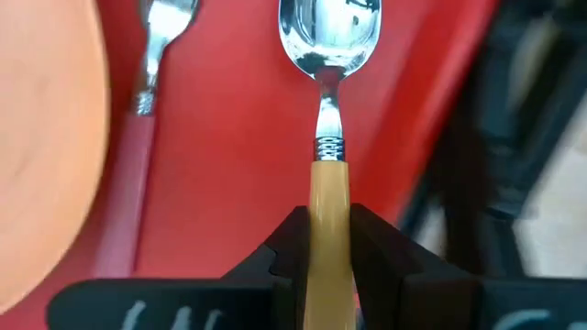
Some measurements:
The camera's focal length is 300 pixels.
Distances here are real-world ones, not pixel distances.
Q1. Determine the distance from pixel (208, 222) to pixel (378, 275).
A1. 109 millimetres.

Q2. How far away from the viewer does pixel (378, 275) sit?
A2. 70 millimetres.

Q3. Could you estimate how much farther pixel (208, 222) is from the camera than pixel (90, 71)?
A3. 46 millimetres.

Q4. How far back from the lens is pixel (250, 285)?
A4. 35 millimetres.

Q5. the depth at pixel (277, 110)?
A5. 146 millimetres.

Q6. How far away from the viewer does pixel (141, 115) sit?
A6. 133 millimetres.

